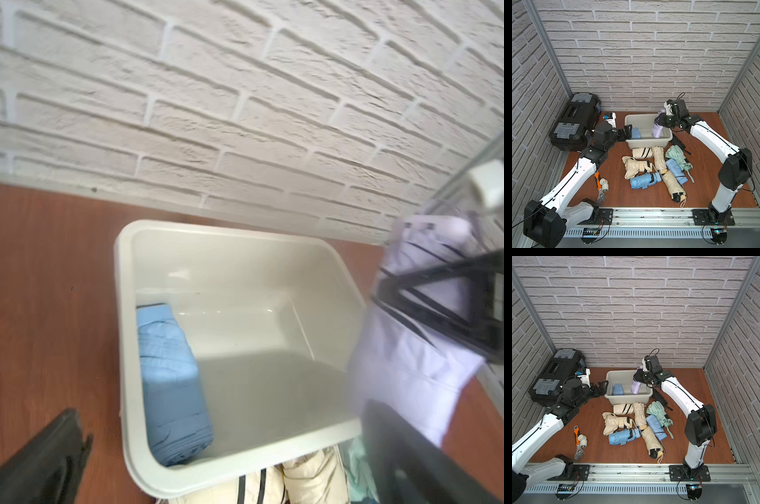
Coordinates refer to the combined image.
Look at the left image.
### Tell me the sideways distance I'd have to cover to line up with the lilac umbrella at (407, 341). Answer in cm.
Right 12.7 cm.

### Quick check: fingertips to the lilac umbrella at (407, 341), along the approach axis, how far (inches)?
About 3.8 in.

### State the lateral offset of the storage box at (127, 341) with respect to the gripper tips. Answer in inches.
Left 3.0 in.

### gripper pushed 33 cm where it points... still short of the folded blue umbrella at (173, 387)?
No.

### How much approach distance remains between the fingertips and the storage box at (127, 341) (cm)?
About 10.9 cm.

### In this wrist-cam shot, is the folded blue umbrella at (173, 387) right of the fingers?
No.

